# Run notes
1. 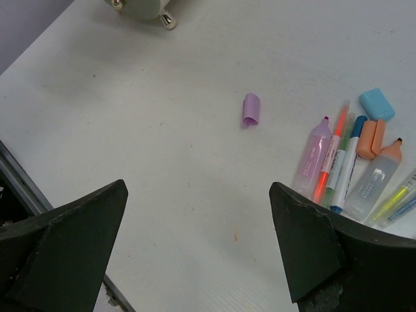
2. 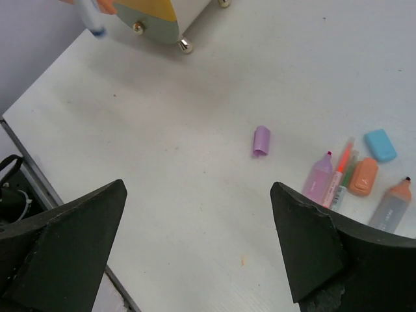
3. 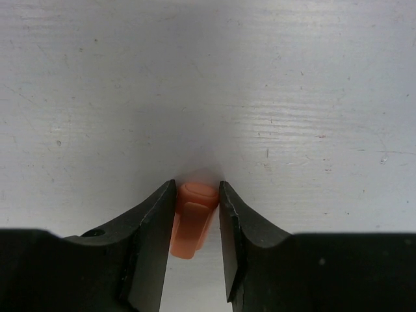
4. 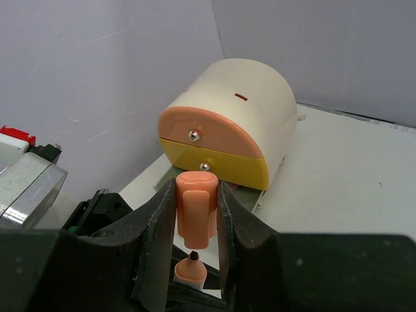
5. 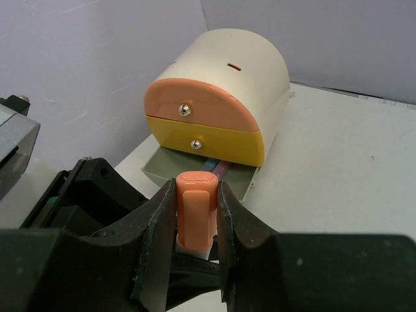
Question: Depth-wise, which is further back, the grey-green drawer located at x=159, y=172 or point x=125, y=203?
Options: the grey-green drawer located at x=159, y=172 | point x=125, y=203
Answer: the grey-green drawer located at x=159, y=172

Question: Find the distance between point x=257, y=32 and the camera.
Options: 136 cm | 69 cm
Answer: 69 cm

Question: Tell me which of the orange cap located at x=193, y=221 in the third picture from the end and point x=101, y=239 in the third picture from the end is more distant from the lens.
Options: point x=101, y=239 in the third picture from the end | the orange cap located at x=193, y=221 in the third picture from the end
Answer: the orange cap located at x=193, y=221 in the third picture from the end

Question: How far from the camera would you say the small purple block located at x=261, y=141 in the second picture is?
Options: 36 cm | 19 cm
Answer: 36 cm

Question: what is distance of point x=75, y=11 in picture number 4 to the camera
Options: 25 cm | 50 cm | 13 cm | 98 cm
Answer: 50 cm

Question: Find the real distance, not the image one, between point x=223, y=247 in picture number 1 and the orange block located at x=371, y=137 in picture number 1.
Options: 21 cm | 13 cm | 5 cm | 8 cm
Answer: 21 cm

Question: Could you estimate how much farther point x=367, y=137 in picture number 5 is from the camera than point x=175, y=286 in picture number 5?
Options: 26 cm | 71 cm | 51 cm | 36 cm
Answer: 36 cm

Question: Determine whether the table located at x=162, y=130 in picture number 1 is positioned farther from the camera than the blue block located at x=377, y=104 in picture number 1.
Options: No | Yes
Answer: Yes

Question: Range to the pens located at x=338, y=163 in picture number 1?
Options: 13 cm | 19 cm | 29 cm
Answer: 29 cm

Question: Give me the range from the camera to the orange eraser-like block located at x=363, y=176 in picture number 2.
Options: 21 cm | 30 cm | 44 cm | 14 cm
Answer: 30 cm

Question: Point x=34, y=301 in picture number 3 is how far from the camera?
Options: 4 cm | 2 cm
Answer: 4 cm

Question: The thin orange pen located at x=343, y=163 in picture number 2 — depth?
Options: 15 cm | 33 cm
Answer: 33 cm

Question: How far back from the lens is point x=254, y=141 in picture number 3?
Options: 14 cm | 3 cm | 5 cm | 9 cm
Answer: 14 cm

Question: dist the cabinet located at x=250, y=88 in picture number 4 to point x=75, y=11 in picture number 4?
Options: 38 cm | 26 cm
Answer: 38 cm

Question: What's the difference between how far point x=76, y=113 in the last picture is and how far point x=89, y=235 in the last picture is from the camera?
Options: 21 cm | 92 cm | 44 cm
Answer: 44 cm

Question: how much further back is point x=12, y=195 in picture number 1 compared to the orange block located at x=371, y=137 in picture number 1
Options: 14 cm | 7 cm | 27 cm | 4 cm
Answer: 14 cm

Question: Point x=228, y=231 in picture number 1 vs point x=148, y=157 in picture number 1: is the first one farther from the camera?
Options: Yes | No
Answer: No

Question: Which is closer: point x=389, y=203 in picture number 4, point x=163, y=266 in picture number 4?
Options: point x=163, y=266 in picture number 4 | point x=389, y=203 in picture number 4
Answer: point x=163, y=266 in picture number 4

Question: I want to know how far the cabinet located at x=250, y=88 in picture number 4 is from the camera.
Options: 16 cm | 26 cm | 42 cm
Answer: 42 cm

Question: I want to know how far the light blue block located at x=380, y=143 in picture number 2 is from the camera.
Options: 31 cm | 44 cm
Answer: 31 cm

